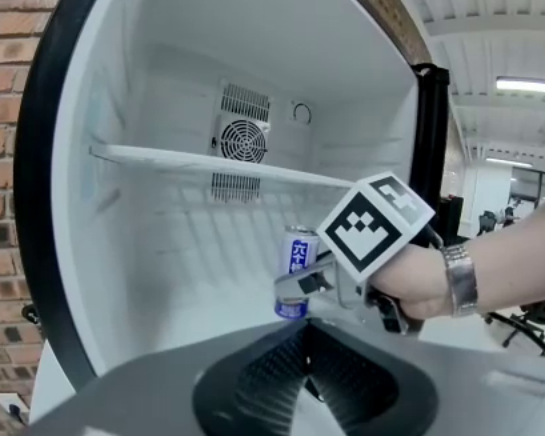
Pixel <431, 274> sits 14.3 centimeters from the camera.
The picture puts pixel <308, 275> at a depth of 22.0 centimeters.
In this image, the depth of pixel <155, 196> is roughly 27.4 centimeters.
Pixel <213, 119> is more remote from the camera than pixel <336, 384> by 21.8 centimeters.
Pixel <161, 184> lies at roughly 27.7 centimeters from the camera.
Relative to the camera, pixel <379, 280> sits at a depth of 16.2 centimeters.
